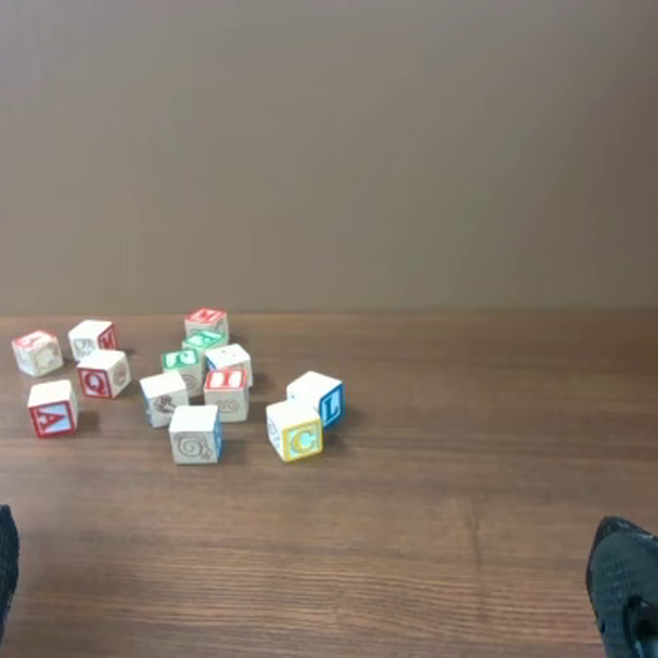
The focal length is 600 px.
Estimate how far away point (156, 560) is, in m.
0.33
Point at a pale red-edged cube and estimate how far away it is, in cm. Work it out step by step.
Location: (55, 410)
Edge pixels: (49, 382), (57, 436)
Size in the image = √((57 − 49)² + (436 − 382)²) = 55 px
Real size ≈ 4.2 cm
Depth = focal length × real size ÷ size in the image = 600 × 4.2 ÷ 55 = 45.8 cm
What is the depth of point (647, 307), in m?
0.61
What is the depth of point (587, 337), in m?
0.56
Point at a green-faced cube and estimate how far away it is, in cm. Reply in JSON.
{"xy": [181, 362], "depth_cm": 48.4}
